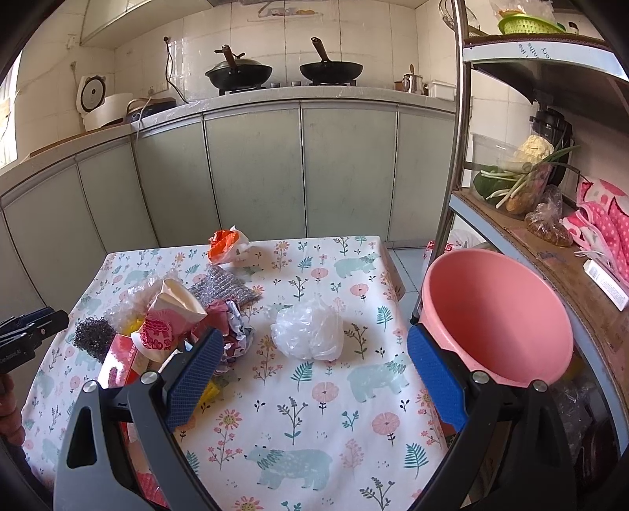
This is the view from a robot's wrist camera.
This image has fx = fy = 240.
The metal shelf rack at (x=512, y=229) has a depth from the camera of 13.7 inches.
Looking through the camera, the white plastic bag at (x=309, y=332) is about 7.9 inches away.
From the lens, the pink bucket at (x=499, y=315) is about 11.8 inches away.
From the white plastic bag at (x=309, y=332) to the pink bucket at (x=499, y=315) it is 12.5 inches.
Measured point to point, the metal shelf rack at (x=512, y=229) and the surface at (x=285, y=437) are 19.2 inches apart.
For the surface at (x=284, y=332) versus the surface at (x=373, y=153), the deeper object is the surface at (x=373, y=153).
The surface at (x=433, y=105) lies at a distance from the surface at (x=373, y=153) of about 14.1 inches.
